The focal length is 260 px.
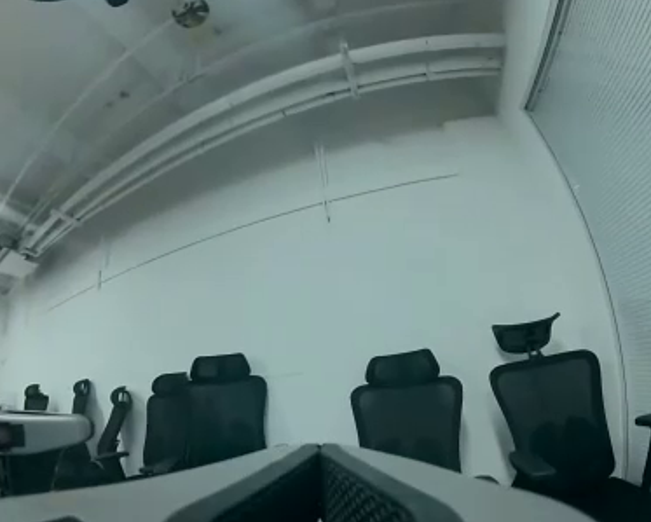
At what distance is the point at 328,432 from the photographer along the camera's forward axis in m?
1.221

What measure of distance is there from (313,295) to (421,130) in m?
1.372

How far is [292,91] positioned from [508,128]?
4.584 feet

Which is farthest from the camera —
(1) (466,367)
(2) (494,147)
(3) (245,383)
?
(2) (494,147)

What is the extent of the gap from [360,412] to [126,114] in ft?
9.740

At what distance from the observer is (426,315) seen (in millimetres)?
1322

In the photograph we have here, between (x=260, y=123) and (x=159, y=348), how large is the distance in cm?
176.5

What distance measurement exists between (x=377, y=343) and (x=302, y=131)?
66.99 inches

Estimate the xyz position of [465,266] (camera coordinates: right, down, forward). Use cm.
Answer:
(75.8, 0.6, 135.5)

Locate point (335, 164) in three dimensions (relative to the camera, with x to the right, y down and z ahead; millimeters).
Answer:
(72, -671, 1854)

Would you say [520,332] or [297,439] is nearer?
[520,332]

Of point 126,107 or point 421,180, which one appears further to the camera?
point 126,107

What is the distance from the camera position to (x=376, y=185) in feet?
5.568

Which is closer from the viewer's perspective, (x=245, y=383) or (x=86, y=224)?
(x=245, y=383)

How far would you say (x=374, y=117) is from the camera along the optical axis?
6.351ft

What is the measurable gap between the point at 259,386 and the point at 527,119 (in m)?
2.224

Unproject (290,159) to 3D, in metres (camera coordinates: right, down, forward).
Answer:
(-0.258, -0.767, 1.993)

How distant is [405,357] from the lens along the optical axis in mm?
1189

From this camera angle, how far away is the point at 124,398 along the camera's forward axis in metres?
1.599

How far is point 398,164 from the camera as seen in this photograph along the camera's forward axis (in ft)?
5.620

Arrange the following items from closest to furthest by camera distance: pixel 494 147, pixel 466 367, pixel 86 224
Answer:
1. pixel 466 367
2. pixel 494 147
3. pixel 86 224

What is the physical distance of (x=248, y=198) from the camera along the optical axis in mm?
1967

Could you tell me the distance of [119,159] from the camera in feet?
5.727
